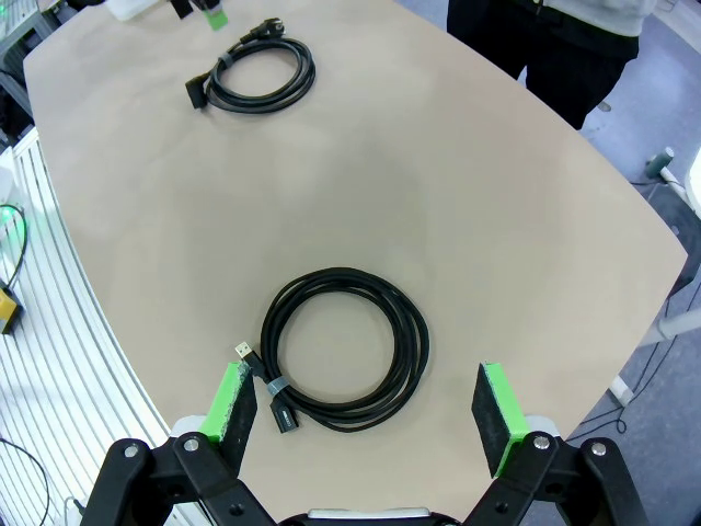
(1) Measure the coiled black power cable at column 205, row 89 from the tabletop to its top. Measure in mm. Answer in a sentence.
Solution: It stands 29 mm high.
